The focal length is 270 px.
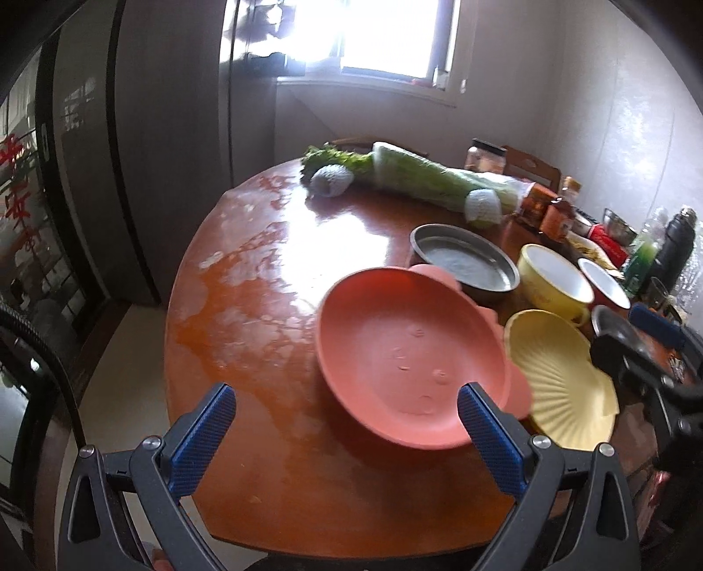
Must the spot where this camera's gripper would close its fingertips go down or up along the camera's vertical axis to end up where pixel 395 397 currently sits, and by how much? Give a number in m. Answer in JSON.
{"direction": "down", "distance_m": 0.025}

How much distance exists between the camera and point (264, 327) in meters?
0.20

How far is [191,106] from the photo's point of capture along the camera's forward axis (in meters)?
0.53

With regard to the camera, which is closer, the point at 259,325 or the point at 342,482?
the point at 342,482

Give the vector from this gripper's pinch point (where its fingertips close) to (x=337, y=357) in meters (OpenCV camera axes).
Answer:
(-0.008, -0.002, 0.043)

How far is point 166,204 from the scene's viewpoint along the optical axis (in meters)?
0.76

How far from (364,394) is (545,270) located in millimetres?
307

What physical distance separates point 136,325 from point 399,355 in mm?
1395

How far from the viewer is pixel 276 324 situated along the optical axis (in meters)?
0.21

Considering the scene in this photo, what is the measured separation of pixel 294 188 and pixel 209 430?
0.43 metres

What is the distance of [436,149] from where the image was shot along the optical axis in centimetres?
121.3

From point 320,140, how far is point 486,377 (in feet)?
4.54

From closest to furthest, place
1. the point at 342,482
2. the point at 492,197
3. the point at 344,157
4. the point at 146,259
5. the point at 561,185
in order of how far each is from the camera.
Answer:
the point at 342,482 → the point at 492,197 → the point at 344,157 → the point at 146,259 → the point at 561,185

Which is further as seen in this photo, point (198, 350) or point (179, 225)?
point (179, 225)

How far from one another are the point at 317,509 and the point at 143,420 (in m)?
1.05

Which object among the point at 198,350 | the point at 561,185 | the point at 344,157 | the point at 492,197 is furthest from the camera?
the point at 561,185

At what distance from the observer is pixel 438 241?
0.33 metres

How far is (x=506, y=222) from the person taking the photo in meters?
0.46

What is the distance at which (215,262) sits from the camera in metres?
0.26

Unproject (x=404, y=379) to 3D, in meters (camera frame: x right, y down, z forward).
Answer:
(0.038, 0.050, 0.179)

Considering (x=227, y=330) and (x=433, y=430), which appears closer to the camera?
(x=433, y=430)

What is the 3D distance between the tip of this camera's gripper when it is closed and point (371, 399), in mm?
43

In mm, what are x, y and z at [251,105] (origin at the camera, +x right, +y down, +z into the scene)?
(-370, -761, 755)

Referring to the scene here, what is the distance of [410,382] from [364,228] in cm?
22.5

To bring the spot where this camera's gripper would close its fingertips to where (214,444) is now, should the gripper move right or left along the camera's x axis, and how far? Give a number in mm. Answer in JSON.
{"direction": "left", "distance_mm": 51}

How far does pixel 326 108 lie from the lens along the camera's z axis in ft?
3.52

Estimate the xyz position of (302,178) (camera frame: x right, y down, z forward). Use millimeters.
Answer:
(-90, -245, 469)
